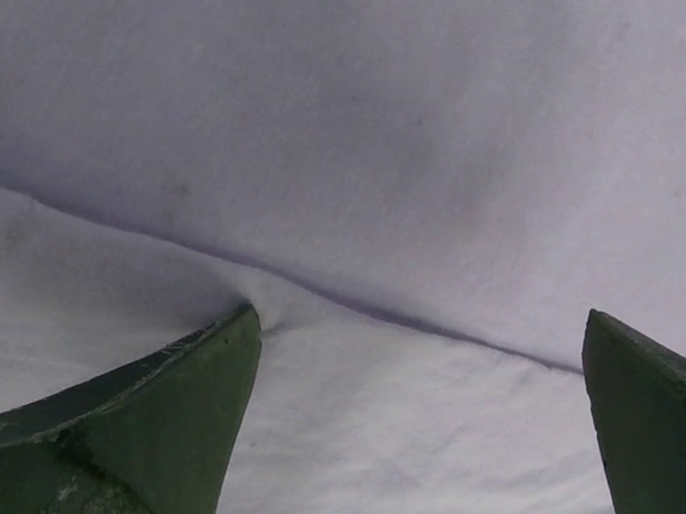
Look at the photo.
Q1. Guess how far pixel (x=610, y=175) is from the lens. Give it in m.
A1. Roughly 0.180 m

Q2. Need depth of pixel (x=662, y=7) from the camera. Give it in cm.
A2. Roughly 15.6 cm

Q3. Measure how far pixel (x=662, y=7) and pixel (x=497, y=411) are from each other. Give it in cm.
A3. Roughly 15.0 cm

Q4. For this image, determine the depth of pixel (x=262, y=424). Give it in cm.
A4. Roughly 17.5 cm

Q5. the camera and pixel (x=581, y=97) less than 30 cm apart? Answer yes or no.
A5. Yes

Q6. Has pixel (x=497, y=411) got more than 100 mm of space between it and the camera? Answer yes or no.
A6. Yes

